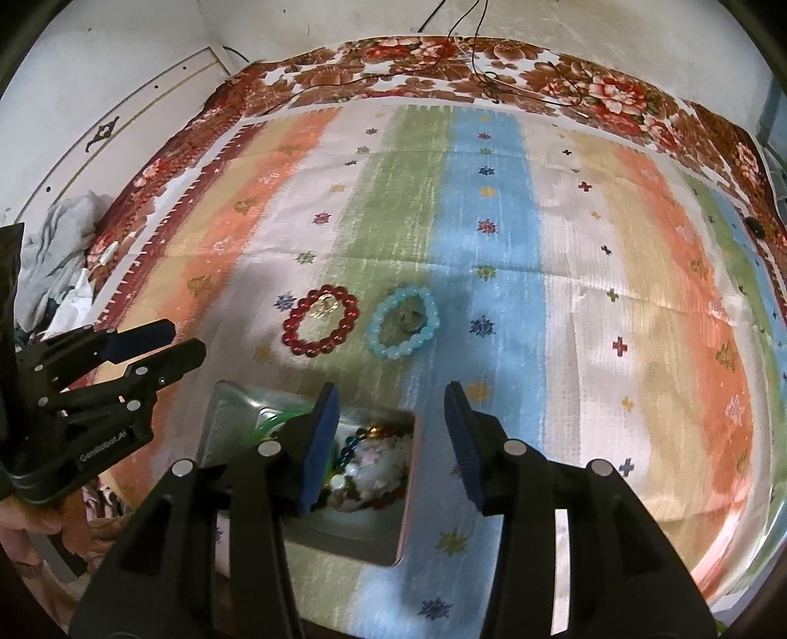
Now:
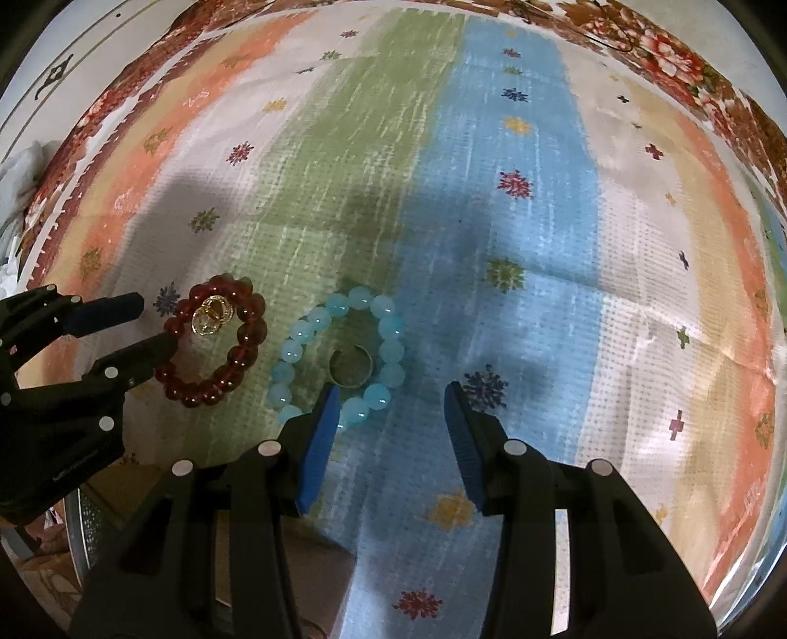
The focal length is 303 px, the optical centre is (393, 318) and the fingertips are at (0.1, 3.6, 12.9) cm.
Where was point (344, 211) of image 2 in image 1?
[396, 250]
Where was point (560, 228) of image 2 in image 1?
[515, 245]
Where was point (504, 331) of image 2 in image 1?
[490, 298]
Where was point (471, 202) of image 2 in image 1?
[464, 239]
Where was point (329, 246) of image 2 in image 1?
[391, 266]
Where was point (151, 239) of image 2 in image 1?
[264, 268]
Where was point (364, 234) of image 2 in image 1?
[410, 260]
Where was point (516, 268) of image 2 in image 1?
[491, 268]
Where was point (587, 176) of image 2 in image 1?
[532, 214]
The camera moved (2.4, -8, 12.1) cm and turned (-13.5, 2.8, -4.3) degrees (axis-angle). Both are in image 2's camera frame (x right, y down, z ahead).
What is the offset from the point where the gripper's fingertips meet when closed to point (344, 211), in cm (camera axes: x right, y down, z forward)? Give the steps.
In image 1: (396, 250)
Lens distortion: too large to triangulate
Depth by eye ≈ 15.9 cm
Right of the camera ≈ -2.7 cm
Down from the camera ≈ -5.9 cm
Offset = (right, down, depth) − fingertips = (-2.7, -5.9, 15.9) − (0.1, 3.6, 12.9) = (-2.8, -9.5, 3.0) cm
Would closing now pinch that exact spot? no
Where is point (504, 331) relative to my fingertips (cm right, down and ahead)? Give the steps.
In image 1: (490, 298)
Lens distortion: small
Corrected for the turn = (490, 298) rotated by (13.5, -2.8, 4.3) degrees = (482, 232)
Disparity in y = 232 − 331 = -99 px
Pixels from centre = 232 − 318 = -86 px
Depth = (focal length × move down − pixels from centre × move ahead) / disparity = (303 × (-8) − (-86) × 12.1) / (-99) = (-2424 − (-1040.6)) / (-99) = -1383.4 / (-99) = 14.0 cm
Right of the camera ≈ 5.4 cm
Down from the camera ≈ 0.6 cm
Offset = (right, down, depth) − fingertips = (5.4, 0.6, 14.0) − (0.1, 3.6, 12.9) = (5.3, -3.0, 1.1) cm
Would closing now pinch that exact spot? no
